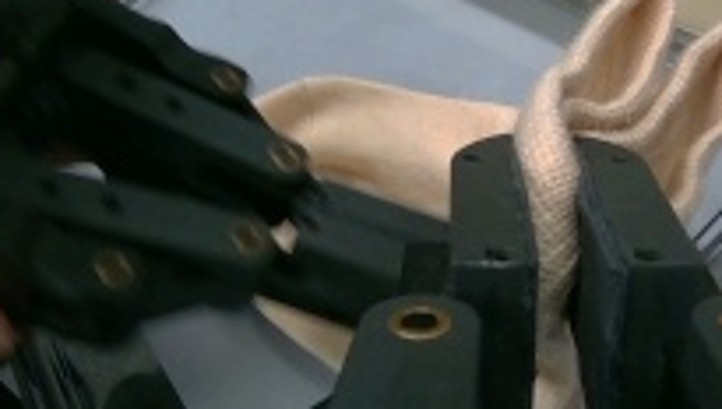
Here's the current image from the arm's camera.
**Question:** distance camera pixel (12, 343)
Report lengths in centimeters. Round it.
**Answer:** 13 centimeters, roughly.

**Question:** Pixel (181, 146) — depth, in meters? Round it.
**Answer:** 0.15 meters, roughly.

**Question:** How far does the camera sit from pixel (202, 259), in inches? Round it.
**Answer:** Estimated at 5 inches.

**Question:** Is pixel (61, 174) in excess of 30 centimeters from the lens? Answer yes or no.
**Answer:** no

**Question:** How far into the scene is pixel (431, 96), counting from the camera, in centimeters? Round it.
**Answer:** 22 centimeters, roughly.

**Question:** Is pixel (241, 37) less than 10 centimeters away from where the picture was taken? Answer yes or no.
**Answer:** no

